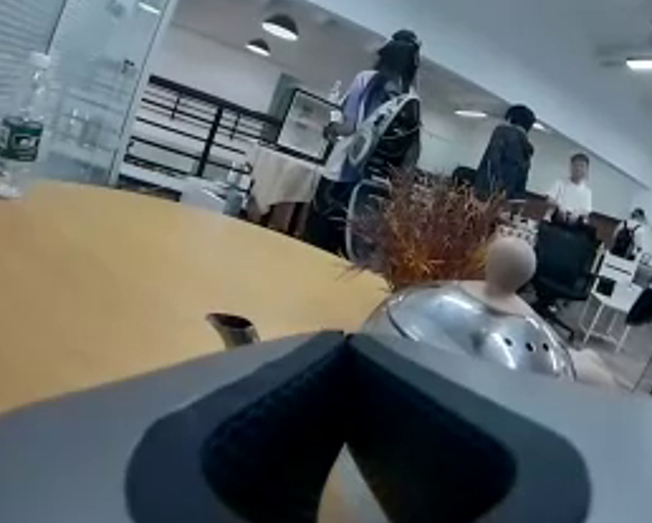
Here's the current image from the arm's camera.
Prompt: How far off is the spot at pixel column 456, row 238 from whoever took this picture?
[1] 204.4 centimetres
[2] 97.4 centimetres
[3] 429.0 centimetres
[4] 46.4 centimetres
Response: 4

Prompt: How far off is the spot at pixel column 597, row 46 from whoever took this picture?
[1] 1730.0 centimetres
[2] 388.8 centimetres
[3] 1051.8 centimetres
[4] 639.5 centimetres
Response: 2

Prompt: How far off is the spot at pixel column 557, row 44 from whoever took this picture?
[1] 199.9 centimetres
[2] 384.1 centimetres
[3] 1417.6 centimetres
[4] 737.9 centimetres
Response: 2

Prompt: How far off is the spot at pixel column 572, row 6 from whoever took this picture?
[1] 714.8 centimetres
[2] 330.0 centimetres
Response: 2

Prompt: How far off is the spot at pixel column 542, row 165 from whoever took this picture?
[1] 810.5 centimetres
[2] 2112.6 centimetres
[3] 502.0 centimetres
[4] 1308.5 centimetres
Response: 3

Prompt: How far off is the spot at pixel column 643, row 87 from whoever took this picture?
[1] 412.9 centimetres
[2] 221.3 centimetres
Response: 1

